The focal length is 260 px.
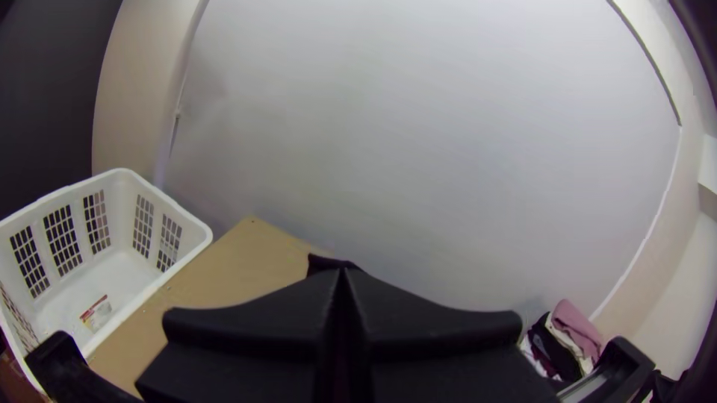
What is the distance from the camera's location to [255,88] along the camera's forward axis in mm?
614

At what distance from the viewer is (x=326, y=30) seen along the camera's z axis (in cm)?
53.2

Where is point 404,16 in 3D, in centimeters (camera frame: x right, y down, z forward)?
(15.6, -46.3, 48.9)

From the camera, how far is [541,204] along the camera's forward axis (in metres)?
0.592

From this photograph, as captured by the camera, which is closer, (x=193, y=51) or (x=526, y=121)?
(x=526, y=121)

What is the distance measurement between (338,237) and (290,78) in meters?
0.457

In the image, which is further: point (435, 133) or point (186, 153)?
point (186, 153)

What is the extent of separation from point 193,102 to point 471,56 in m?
0.791

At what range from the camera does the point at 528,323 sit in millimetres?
717

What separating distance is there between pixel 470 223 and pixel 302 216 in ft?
1.574

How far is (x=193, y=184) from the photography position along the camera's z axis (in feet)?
2.461

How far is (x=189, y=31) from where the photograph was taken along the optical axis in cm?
54.8

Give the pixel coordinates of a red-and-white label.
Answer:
[96,313]

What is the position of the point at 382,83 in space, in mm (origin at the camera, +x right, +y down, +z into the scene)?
(103, -299, 567)

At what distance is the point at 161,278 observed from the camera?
37.7 cm

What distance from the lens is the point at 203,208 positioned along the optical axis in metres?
0.780

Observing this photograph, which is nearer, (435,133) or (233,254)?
(233,254)

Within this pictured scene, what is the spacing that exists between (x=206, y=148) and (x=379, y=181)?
0.524 metres
